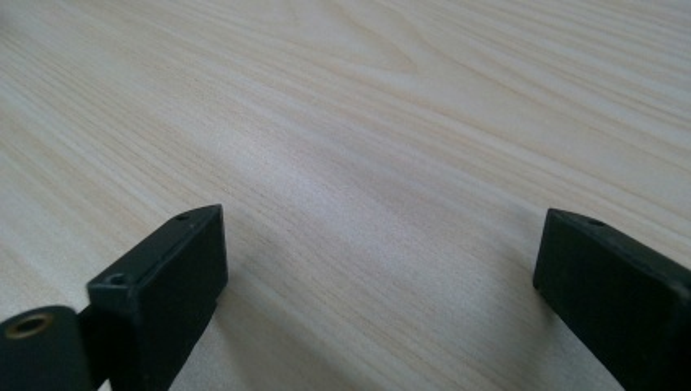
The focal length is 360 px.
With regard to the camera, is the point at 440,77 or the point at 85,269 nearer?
the point at 85,269

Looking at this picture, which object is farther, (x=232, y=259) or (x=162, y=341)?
(x=232, y=259)

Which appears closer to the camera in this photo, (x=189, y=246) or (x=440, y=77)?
(x=189, y=246)

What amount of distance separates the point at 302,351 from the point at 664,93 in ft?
0.525

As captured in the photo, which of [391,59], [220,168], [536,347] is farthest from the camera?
[391,59]

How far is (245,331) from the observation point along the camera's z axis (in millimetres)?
95

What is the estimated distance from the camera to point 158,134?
126mm

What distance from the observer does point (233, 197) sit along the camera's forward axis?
114 millimetres

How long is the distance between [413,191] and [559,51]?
3.69 inches

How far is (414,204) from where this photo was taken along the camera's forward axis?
11.3cm

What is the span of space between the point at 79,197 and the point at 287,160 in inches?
2.70

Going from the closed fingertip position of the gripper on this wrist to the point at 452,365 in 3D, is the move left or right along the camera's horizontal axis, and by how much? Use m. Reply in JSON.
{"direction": "right", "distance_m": 0.019}

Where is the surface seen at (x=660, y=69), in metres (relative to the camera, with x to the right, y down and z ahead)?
(0.125, -0.050, 0.140)

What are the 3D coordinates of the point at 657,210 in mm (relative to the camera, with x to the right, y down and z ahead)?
(99, 5, 111)

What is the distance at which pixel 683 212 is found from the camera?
0.111 metres

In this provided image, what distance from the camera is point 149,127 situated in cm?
12.7

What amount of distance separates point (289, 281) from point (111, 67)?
0.381 feet

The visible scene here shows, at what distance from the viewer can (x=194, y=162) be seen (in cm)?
12.1

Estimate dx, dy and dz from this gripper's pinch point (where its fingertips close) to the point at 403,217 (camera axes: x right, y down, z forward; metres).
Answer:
(0.009, 0.000, -0.002)

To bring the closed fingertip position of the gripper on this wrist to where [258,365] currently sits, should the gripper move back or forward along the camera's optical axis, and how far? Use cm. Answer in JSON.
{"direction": "back", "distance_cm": 2.1}

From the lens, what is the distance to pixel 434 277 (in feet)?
0.334

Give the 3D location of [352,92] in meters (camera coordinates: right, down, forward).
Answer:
(0.003, -0.039, 0.135)

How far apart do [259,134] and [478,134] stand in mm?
78

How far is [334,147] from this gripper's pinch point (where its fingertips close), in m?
0.028

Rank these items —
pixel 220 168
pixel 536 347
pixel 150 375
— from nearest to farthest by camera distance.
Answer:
1. pixel 150 375
2. pixel 536 347
3. pixel 220 168

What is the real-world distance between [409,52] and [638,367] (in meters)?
0.125

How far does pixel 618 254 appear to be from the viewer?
2.50 inches
